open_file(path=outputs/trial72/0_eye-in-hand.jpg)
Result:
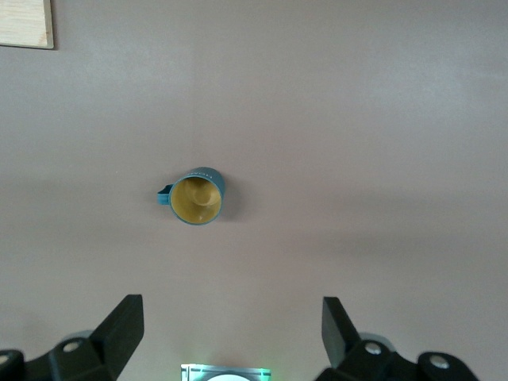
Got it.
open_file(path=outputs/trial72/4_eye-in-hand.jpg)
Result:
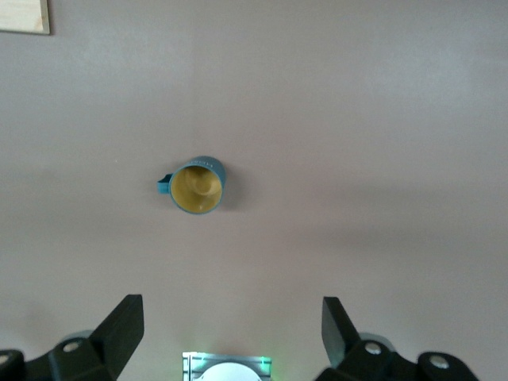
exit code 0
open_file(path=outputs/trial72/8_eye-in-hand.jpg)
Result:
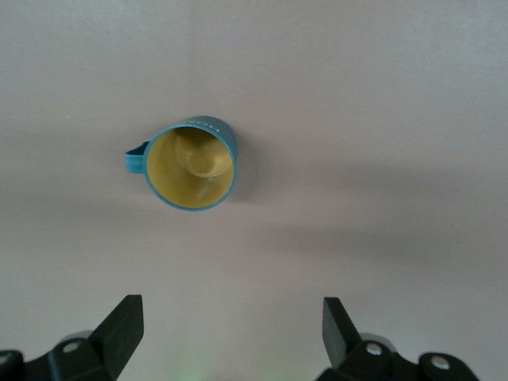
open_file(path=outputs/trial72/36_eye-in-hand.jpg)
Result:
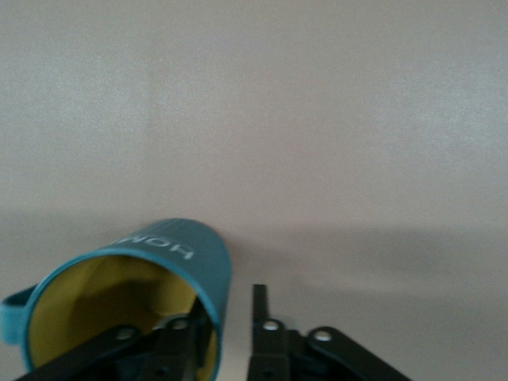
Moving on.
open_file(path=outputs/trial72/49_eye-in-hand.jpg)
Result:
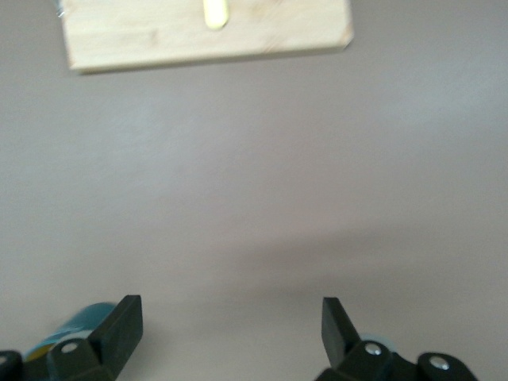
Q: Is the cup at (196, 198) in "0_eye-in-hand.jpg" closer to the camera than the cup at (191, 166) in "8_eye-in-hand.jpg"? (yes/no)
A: no
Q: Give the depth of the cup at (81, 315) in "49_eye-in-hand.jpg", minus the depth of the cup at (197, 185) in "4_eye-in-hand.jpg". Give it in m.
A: -0.196 m
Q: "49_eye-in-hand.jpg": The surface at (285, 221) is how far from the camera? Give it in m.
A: 0.390 m
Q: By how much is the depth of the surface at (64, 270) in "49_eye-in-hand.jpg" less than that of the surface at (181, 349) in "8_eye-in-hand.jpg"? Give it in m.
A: 0.105 m
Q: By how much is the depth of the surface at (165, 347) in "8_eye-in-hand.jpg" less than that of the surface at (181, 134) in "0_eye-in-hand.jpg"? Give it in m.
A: 0.074 m
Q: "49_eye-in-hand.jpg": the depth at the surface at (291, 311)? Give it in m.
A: 0.392 m
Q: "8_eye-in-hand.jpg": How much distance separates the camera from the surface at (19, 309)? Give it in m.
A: 0.458 m
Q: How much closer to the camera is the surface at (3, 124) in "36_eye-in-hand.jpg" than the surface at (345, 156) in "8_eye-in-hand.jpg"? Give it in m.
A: 0.152 m
